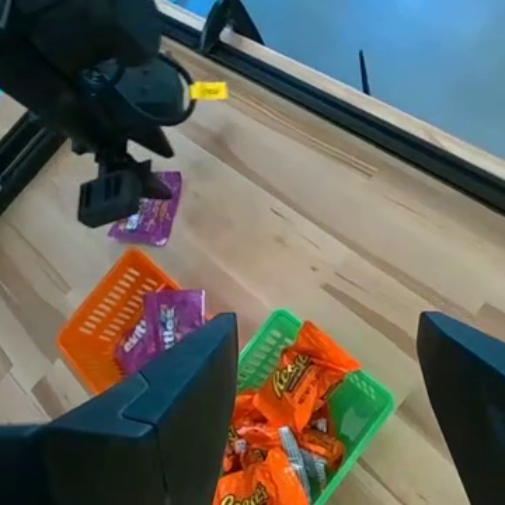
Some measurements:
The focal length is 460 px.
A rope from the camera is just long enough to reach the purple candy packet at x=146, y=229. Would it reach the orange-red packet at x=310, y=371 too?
Yes.
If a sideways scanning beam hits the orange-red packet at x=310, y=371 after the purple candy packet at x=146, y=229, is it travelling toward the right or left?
Right.
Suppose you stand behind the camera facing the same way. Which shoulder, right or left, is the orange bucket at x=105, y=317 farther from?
Right.
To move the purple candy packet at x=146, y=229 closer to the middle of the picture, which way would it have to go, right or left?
Right.
